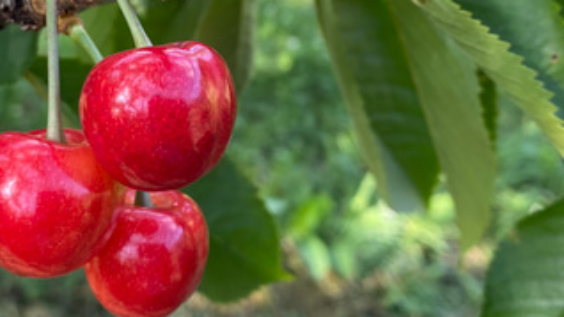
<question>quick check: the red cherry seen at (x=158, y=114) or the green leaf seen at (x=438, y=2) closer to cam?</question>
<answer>The red cherry</answer>
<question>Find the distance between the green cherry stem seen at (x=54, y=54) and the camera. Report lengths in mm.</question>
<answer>173 mm</answer>
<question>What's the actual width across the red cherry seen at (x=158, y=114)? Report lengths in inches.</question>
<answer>1 in</answer>
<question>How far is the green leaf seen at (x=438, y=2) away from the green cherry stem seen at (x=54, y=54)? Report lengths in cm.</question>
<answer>7 cm</answer>
